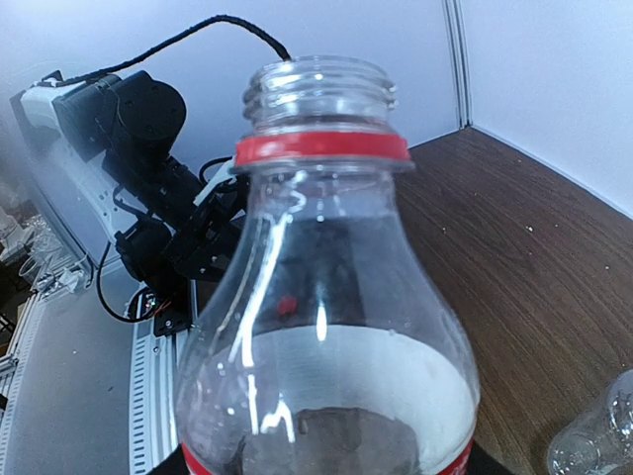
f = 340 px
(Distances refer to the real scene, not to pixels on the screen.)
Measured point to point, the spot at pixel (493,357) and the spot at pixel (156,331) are 48.3 cm apart.
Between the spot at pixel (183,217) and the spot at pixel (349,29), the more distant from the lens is the spot at pixel (349,29).
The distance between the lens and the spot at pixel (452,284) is 42.1 cm.
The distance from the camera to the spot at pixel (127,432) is 34.9 cm.
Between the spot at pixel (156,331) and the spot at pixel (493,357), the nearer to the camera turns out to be the spot at pixel (493,357).
